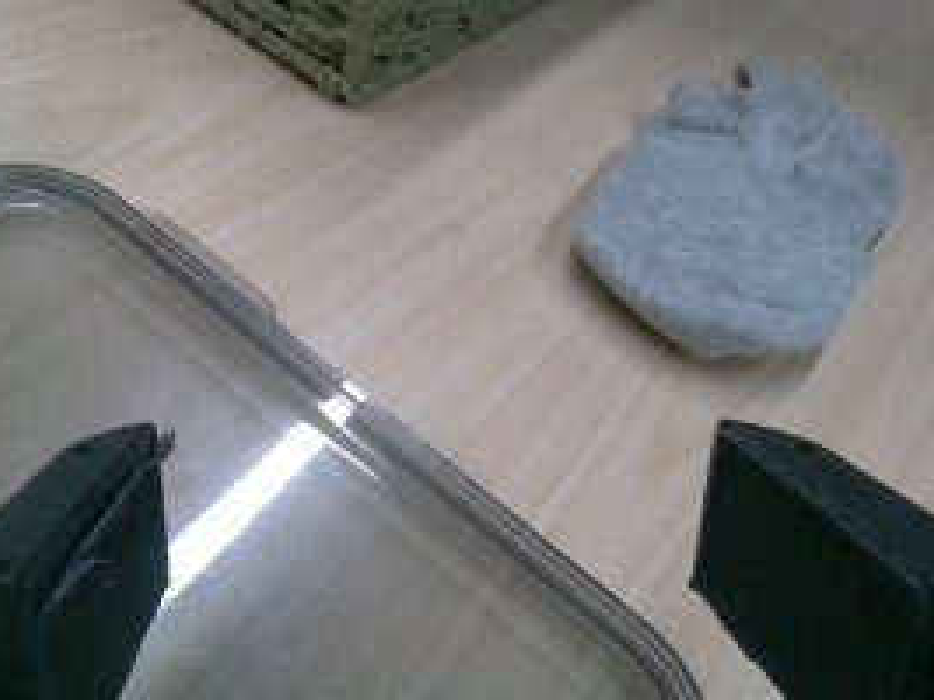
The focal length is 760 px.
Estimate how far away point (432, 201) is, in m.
0.211
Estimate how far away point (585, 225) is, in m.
0.204
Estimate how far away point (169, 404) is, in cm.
15.8
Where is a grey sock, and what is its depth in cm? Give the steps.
Pixel: (739, 211)
Edges: (642, 129), (849, 296)
Apparent size = √((849 - 642)² + (296 - 129)²) = 266 px
Physical size ≈ 8.1 cm
Depth = focal length · physical size / apparent size = 760 · 8.1 / 266 = 23.1 cm
